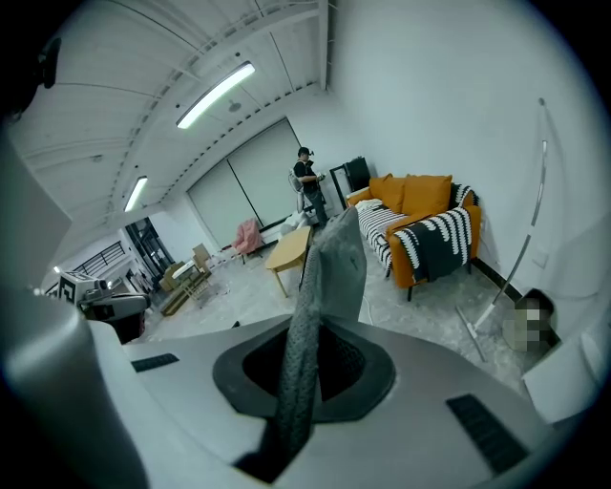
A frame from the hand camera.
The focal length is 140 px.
[request] I'd like to know which is nearer the camera: the spot at pixel [226, 121] or the spot at pixel [200, 156].
A: the spot at pixel [226, 121]
B: the spot at pixel [200, 156]
[reply] A
[request] Find the distance between the spot at pixel [266, 282] and the camera.
A: 2.13 metres
B: 1.04 metres
[reply] A
[request] How much further from the lens than the spot at pixel [308, 185] is the spot at pixel [241, 201]?
A: 1.60 metres
B: 2.40 metres
C: 1.07 metres
[reply] C
